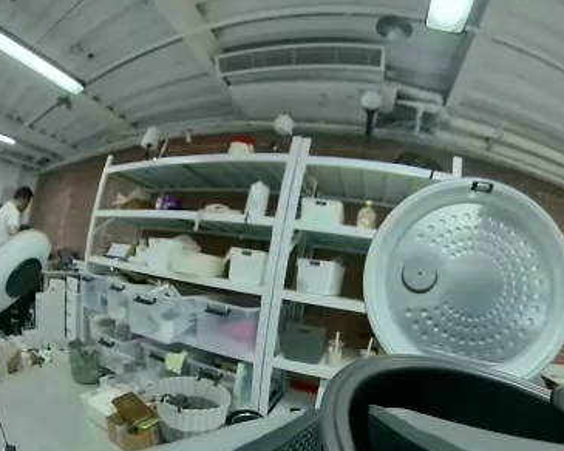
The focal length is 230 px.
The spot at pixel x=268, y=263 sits 140 cm from the camera.
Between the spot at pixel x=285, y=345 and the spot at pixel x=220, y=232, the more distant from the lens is the spot at pixel x=220, y=232.
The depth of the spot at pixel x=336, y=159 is 146 cm.
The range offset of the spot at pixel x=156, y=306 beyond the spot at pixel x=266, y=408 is 18 cm.
